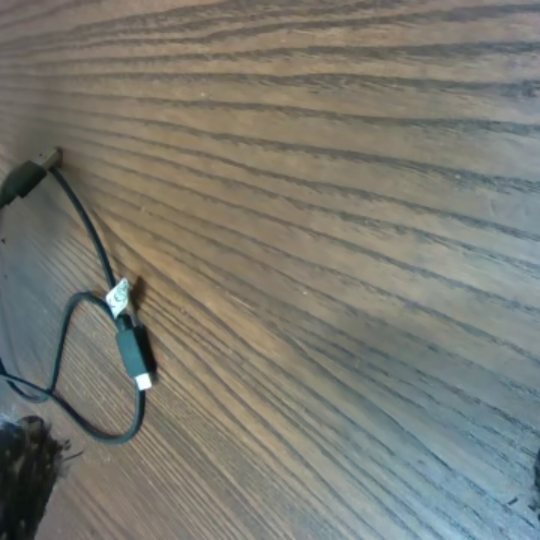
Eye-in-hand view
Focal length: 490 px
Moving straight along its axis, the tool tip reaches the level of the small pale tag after 0.117 m.
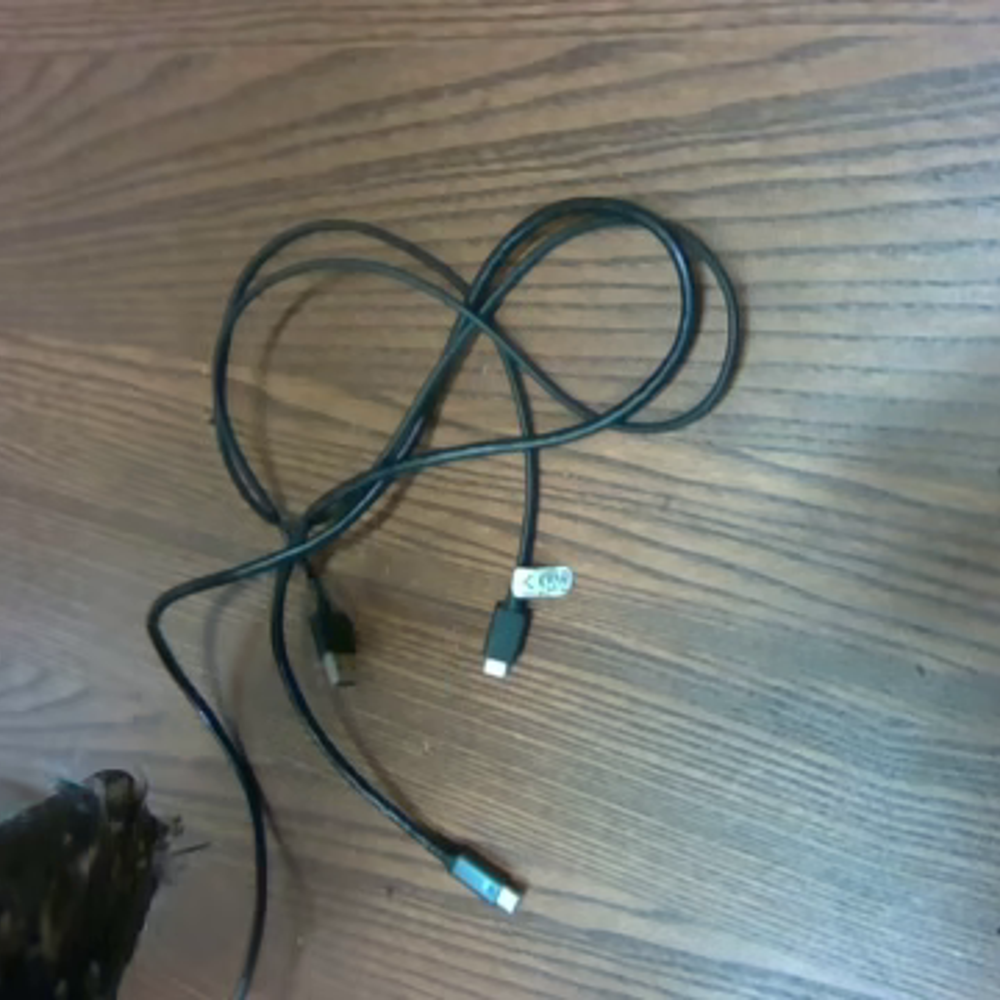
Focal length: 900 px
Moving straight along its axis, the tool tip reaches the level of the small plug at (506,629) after 0.196 m.
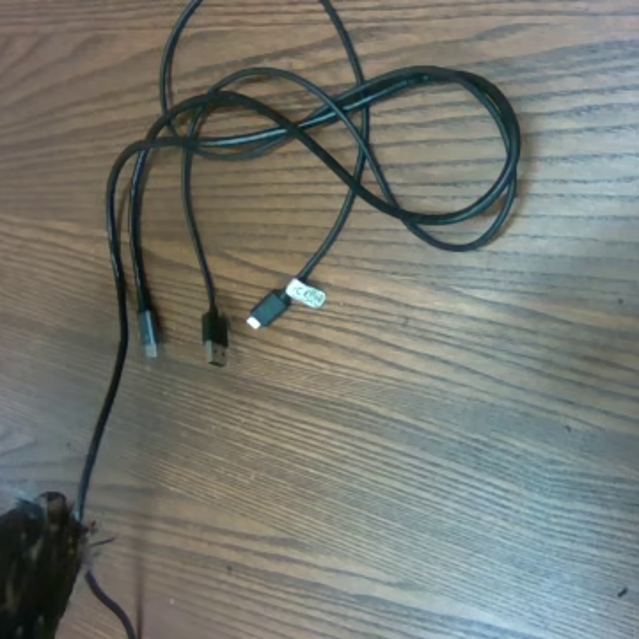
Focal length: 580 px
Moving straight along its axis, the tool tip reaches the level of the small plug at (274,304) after 0.218 m.
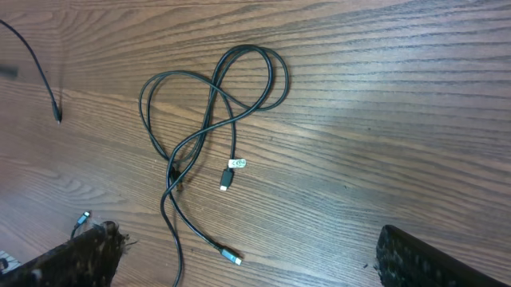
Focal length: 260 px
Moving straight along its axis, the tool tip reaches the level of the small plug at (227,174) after 0.198 m.
